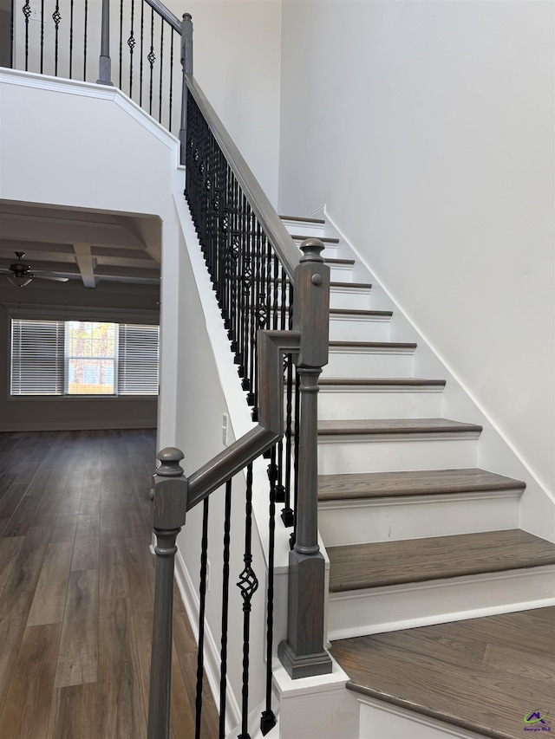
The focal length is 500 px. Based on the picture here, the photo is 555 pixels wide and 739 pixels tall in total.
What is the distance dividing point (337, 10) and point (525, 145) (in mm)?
2850

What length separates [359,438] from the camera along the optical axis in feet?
7.07

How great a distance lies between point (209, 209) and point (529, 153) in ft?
5.20

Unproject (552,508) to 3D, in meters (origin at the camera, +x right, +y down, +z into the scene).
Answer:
(1.07, 0.54, 1.92)

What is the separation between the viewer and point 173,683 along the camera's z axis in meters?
2.20

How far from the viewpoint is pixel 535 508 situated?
6.52 ft

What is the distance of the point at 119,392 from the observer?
9891mm

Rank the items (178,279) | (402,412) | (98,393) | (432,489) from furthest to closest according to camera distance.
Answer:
(98,393) > (178,279) > (402,412) > (432,489)

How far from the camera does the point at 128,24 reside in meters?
4.97

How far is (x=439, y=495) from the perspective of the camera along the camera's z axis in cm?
192

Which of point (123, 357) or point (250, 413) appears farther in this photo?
point (123, 357)

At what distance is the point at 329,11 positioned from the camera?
424cm

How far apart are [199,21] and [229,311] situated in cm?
442

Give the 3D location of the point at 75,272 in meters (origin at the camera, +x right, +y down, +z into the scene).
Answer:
(-3.30, -1.59, 8.12)

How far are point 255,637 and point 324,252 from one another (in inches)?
111

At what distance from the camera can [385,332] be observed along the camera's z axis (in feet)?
10.2

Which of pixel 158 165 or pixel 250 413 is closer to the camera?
pixel 250 413

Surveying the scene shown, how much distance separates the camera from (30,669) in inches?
88.1

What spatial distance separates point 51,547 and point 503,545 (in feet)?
10.2

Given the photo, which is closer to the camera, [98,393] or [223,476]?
[223,476]

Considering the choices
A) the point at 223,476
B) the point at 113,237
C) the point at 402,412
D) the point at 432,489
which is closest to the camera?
the point at 223,476

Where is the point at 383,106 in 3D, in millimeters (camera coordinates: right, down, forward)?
(709, -1760, 3312)

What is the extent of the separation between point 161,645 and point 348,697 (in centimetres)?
55
